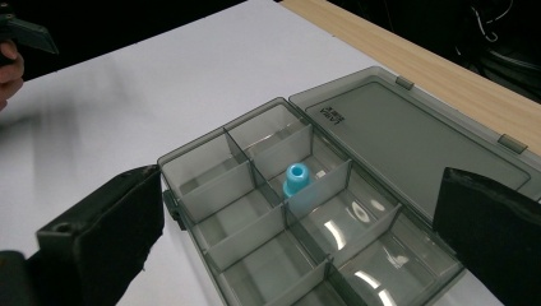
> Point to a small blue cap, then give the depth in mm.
(297, 179), 211 mm
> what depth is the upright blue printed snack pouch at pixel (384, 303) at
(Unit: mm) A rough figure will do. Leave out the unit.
Upright blue printed snack pouch not visible
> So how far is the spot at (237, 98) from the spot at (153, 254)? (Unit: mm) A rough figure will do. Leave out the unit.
196
